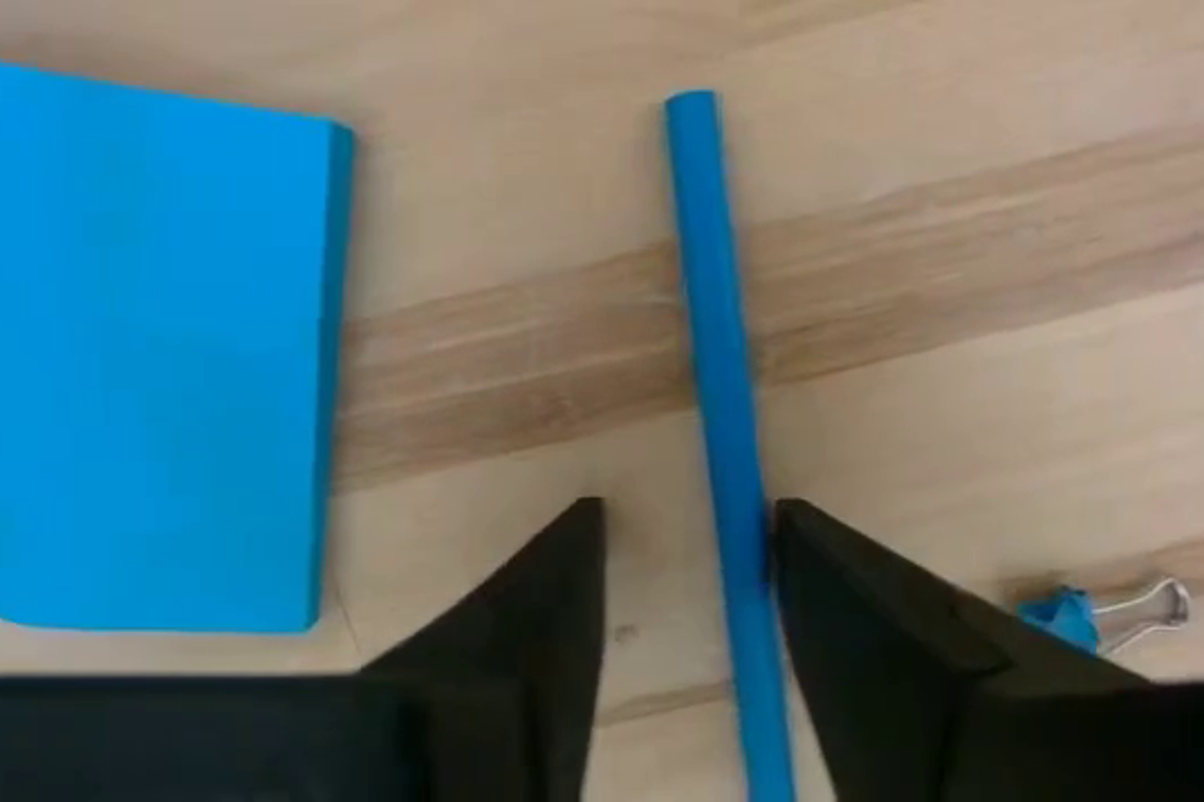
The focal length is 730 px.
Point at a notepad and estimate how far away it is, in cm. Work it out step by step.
Position in the image: (108, 332)
Opposite edges: (85, 627), (126, 89)
Apparent span = sqrt((126 - 85)^2 + (627 - 89)^2) = 540 px
Actual span ≈ 7.5 cm
Distance from the camera = focal length * actual span / apparent span = 730 * 7.5 / 540 = 10.1 cm
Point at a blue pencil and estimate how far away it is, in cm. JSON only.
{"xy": [723, 399], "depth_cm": 10.2}
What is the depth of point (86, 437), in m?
0.102
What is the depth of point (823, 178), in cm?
9.9
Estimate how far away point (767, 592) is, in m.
0.108
